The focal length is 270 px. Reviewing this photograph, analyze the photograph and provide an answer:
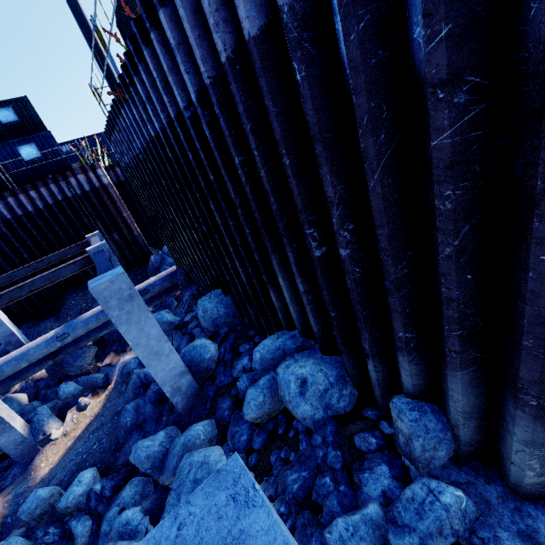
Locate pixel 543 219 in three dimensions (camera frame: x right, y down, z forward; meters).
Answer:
(1.42, -0.28, 1.43)

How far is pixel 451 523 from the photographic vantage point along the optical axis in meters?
2.49

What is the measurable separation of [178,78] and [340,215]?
3119 mm

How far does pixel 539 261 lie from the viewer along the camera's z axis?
1.53m

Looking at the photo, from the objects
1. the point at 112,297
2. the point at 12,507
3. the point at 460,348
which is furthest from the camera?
the point at 12,507

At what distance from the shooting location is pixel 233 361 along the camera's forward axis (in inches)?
249

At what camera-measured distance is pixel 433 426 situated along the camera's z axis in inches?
117

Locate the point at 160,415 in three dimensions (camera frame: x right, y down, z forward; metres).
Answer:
(-2.88, 3.67, 7.01)

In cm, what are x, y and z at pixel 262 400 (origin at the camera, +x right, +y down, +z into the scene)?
(-16, 211, 448)

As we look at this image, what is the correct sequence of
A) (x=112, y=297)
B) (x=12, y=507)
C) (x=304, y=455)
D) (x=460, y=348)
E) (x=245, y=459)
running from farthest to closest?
(x=12, y=507) > (x=112, y=297) > (x=245, y=459) > (x=304, y=455) > (x=460, y=348)

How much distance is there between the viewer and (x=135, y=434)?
6.84m

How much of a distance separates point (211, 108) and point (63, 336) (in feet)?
35.8

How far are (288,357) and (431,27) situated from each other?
4.29 meters

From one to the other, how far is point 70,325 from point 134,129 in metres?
8.13

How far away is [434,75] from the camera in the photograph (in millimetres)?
1479

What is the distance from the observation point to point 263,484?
390cm

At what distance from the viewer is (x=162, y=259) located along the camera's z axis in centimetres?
1730

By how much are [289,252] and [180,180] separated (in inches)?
141

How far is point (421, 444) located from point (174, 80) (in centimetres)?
547

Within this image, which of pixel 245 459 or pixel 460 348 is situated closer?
pixel 460 348

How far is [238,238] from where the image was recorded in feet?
15.8

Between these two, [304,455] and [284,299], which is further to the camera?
[284,299]

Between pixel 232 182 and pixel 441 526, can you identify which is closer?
pixel 441 526
